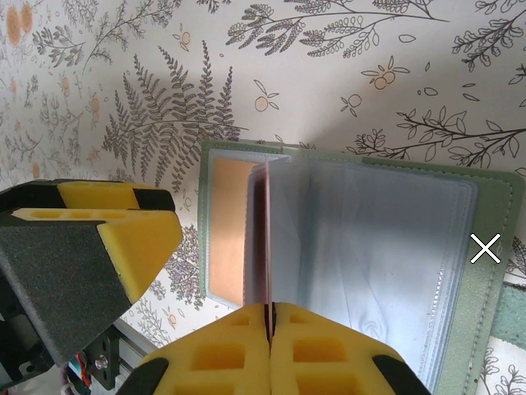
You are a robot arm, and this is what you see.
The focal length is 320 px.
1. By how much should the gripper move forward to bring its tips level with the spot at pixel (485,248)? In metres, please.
Estimated 0.03 m.
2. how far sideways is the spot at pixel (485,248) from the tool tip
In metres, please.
It's 0.08 m right.
